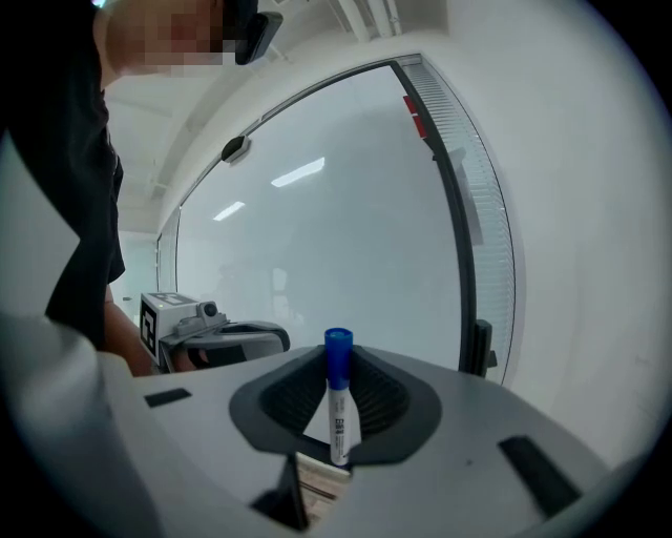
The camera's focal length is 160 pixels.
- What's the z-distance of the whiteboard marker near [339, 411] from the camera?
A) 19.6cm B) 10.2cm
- B)
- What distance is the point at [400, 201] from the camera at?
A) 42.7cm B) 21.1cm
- B)
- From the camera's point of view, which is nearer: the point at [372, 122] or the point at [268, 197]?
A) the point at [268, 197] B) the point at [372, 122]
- B)
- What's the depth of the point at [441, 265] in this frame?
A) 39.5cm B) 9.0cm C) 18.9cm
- C)
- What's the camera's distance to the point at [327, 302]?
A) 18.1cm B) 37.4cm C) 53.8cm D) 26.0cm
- D)
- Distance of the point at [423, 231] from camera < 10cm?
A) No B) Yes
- A)
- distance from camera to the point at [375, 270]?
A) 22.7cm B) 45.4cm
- A)
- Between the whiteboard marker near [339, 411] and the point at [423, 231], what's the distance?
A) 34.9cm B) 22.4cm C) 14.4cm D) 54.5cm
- B)
